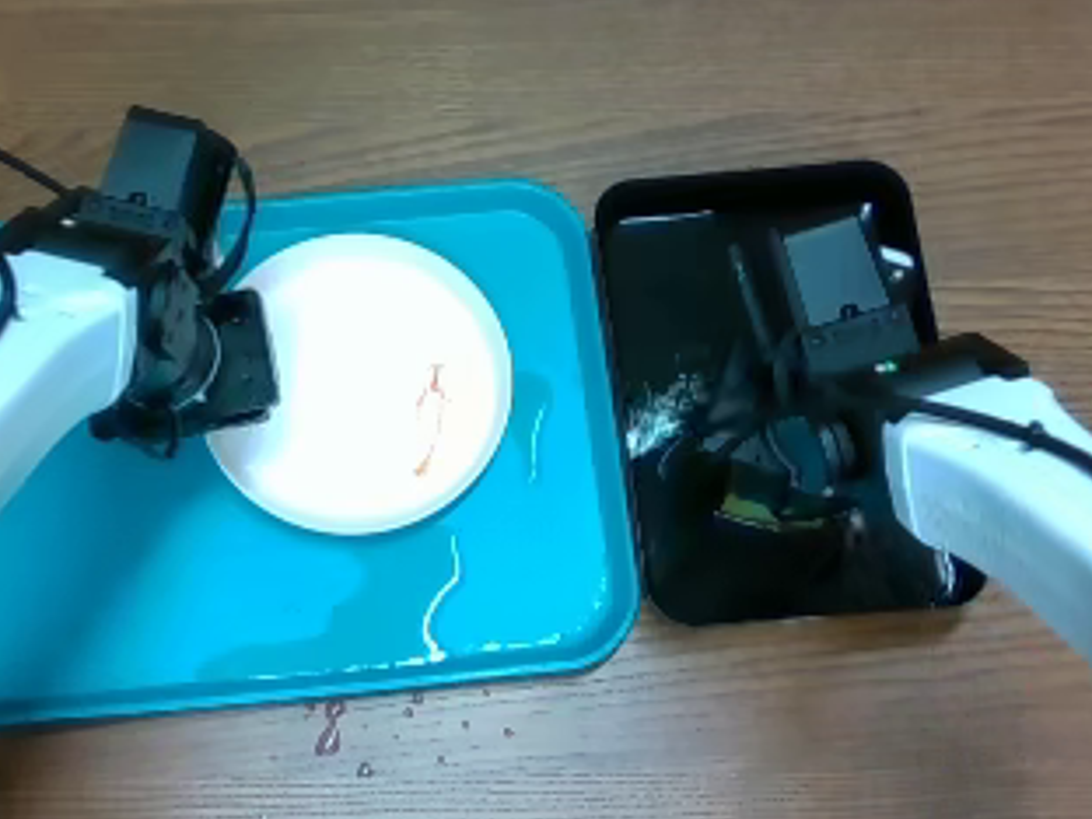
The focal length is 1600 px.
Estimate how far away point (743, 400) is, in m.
0.835
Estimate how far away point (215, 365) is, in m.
0.818
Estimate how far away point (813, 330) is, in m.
0.709
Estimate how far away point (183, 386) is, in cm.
79.2
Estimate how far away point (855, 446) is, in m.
0.662
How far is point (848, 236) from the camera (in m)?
0.712
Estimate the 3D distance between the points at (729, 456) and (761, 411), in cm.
2.9
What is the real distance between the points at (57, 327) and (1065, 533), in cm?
36.1
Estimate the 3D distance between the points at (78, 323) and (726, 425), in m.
0.379
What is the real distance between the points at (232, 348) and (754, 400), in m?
0.274
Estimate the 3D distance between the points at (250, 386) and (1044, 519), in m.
0.411
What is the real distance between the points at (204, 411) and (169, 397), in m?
0.043
